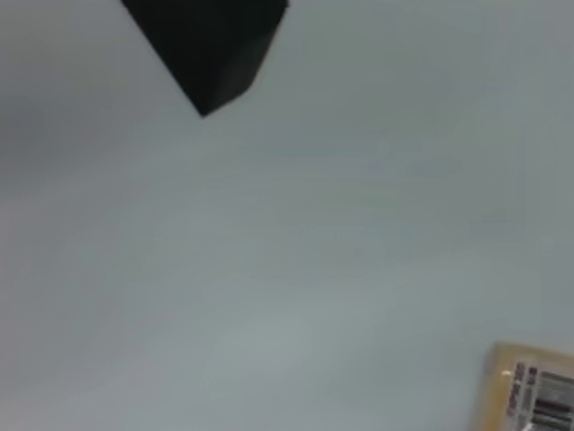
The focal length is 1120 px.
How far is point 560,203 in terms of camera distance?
0.208m

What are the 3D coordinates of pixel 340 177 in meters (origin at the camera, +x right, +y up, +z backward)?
(0.010, 0.007, -0.213)

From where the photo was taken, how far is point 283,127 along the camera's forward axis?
21.6cm

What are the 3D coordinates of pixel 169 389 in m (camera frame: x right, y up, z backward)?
(-0.021, -0.031, -0.204)

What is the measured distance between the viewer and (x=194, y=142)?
0.711 feet

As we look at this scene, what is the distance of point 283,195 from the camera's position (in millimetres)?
213

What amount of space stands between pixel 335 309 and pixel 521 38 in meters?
0.065

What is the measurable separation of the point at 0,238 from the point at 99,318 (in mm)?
24

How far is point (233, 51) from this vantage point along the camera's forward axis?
109 mm

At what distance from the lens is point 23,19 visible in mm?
226

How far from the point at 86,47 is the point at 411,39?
0.208ft

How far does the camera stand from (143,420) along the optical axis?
0.203 metres

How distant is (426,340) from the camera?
20.3 centimetres

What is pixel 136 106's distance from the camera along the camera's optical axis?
0.219 metres

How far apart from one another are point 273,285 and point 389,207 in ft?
0.086

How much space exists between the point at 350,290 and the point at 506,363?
0.106ft

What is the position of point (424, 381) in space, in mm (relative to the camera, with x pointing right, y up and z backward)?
(25, -30, -201)

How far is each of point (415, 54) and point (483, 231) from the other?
3.8cm
